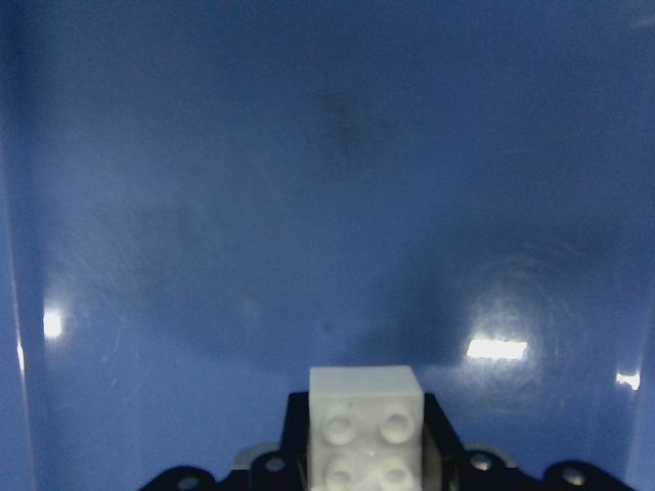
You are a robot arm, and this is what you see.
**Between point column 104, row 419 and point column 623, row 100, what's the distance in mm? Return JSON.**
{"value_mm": 208}

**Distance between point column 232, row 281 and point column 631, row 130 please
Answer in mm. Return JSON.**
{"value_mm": 138}

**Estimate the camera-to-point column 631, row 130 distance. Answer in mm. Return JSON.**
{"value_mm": 148}

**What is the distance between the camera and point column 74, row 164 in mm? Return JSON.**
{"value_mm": 158}

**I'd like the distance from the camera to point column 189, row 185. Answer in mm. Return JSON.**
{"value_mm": 158}

